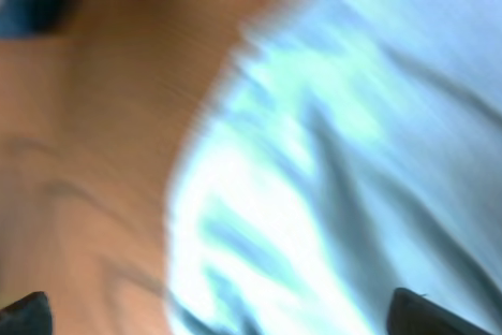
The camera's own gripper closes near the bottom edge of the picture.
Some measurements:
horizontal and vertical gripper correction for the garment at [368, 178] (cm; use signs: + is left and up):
(-7.2, 0.8)
